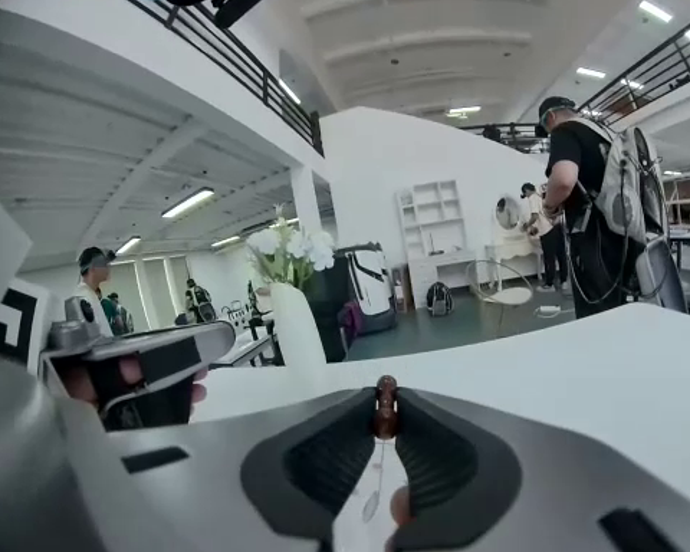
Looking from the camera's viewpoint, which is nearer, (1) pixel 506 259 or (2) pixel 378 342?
(2) pixel 378 342

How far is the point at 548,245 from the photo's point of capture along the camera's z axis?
2367 mm

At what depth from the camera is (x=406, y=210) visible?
3566 millimetres

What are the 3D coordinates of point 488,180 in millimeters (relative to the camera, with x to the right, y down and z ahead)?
(2474, -1750, 3144)

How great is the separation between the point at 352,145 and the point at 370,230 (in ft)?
5.48

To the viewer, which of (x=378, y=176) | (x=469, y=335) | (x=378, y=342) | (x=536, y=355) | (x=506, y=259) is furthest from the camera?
(x=378, y=176)

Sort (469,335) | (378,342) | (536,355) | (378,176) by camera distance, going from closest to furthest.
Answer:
(536,355) < (469,335) < (378,342) < (378,176)

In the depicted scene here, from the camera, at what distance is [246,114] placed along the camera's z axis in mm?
1884

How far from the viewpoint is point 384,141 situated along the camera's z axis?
3.57m

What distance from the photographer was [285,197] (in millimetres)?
5158

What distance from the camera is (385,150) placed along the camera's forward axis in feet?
11.74

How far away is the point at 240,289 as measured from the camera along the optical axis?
26.017 ft

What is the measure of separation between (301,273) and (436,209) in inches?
142.62

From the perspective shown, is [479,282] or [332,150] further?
[332,150]

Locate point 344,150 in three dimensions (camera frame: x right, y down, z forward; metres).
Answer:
(-0.077, -2.388, 3.837)

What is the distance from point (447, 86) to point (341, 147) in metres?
5.72

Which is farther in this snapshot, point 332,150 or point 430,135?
point 332,150

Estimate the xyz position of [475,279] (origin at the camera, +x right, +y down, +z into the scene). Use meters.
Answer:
(2.136, 0.052, 3.164)

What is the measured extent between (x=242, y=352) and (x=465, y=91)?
9.74m

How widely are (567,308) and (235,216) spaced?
7.03 m

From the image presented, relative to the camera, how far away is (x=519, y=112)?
5.38 metres

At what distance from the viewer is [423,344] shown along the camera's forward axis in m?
2.11

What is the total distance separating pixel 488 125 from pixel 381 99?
3955 mm
